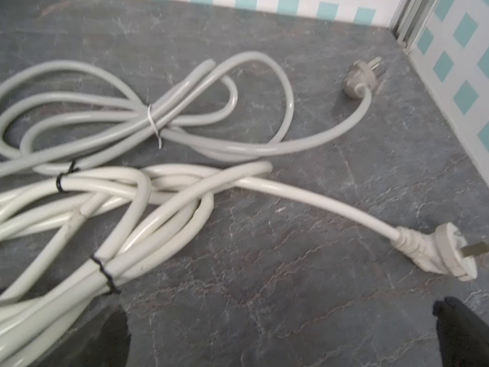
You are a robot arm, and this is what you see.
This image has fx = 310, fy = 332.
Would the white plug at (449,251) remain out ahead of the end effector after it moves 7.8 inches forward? no
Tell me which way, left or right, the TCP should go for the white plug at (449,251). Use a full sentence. To line up with the white plug at (449,251), the gripper must shift right.
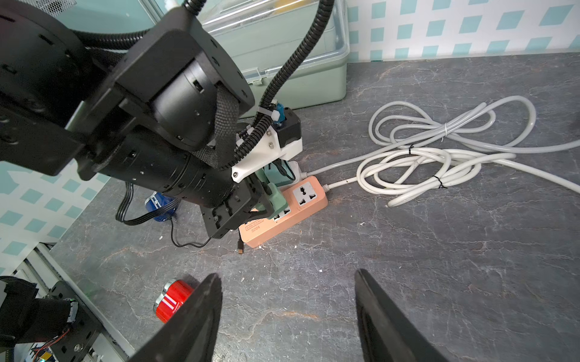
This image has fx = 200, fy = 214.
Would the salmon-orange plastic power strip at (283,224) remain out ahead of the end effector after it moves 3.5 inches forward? yes
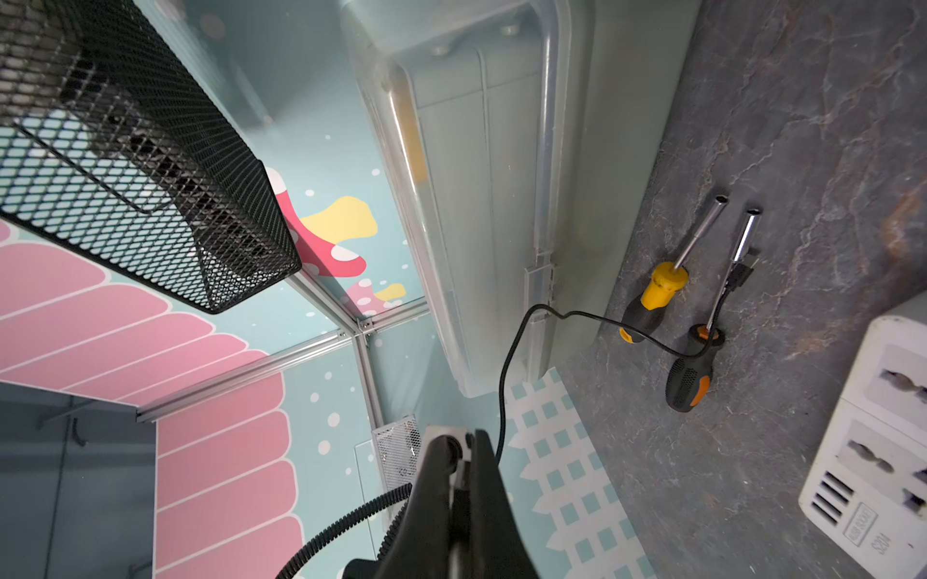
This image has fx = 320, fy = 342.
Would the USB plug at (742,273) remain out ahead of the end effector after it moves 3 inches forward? yes
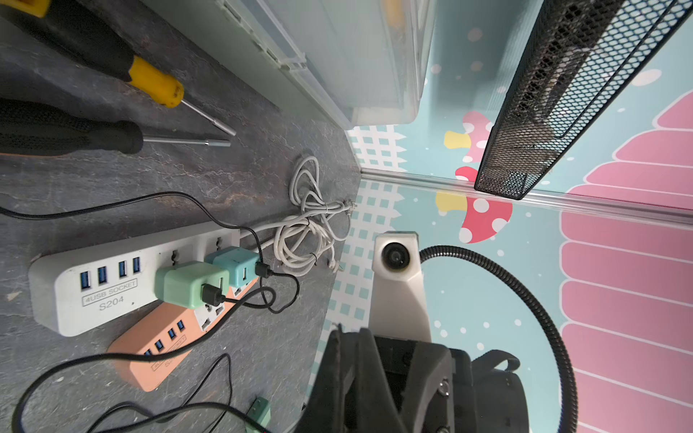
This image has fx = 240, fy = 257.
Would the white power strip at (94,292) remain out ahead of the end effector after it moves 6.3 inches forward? no
